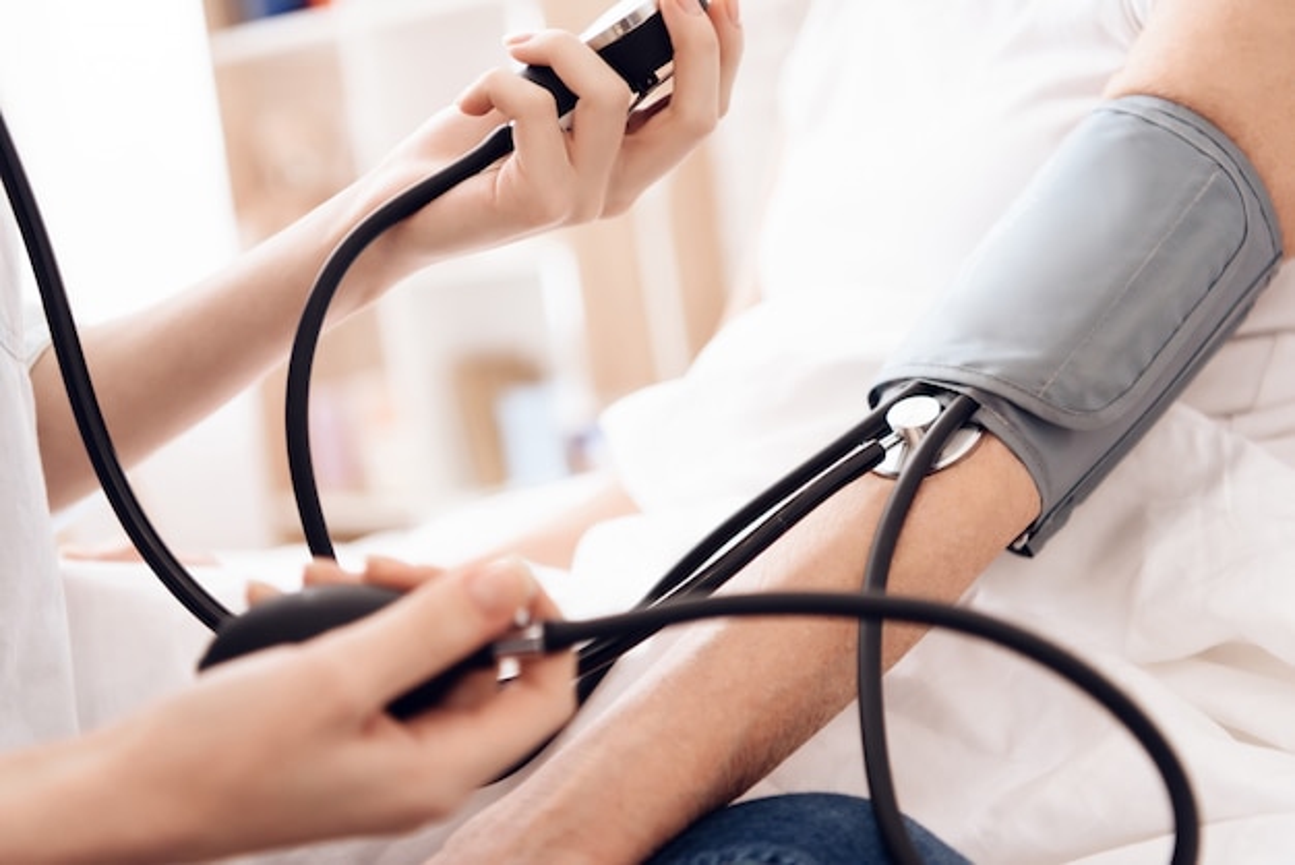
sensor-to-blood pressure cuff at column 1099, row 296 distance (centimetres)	72.5
